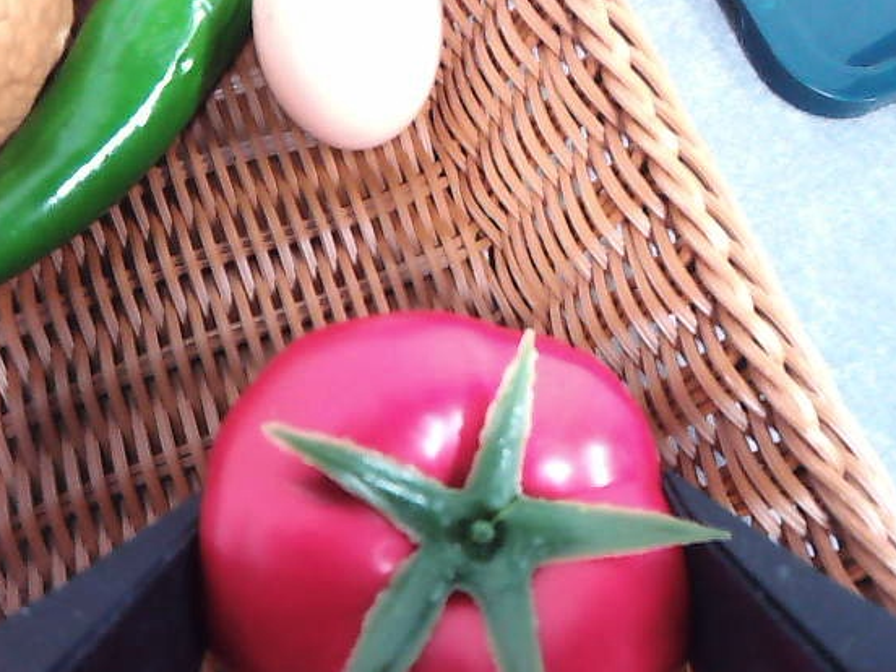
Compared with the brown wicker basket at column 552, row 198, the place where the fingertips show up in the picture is lower.
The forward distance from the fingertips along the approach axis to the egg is 0.072 m.
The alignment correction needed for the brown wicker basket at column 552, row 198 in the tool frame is 0.023 m to the right and 0.039 m up.
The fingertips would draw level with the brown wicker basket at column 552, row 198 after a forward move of 0.061 m.
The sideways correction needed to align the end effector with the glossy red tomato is 0.019 m to the left.
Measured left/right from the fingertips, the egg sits 0.023 m to the left.
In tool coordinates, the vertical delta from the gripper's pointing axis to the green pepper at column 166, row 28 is 0.075 m up.
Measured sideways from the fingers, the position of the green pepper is 0.066 m to the left.
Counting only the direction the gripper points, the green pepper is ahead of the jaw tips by 0.080 m.
